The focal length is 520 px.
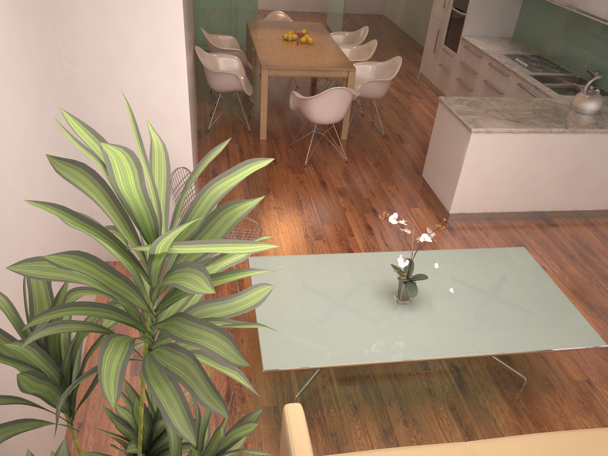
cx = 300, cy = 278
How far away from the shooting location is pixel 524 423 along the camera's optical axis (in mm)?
3076

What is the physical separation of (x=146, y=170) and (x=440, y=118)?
426 centimetres

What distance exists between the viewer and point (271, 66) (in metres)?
5.52

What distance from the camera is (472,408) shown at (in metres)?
3.13

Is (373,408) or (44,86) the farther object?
(373,408)

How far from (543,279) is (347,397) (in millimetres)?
1425

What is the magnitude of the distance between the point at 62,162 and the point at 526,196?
4.53 metres

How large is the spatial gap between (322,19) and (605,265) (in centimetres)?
876

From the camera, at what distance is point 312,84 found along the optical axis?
7.67 meters

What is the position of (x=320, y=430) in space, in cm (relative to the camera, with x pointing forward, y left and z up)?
(294, -12, -85)

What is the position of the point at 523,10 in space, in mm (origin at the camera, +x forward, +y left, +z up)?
(6661, -2847, 3413)

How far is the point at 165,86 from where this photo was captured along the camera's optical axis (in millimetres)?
3286

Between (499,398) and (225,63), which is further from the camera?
(225,63)

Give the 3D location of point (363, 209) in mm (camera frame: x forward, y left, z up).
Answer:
(4899, -594, 645)

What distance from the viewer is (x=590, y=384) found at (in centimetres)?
335

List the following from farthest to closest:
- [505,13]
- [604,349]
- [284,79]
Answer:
[284,79] → [505,13] → [604,349]

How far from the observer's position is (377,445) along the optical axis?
289cm

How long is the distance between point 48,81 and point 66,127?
345 mm

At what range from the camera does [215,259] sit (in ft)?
3.91

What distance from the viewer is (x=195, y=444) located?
118cm

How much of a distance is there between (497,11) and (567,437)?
6063 millimetres

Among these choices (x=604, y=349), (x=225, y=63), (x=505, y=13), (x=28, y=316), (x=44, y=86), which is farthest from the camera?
(x=505, y=13)
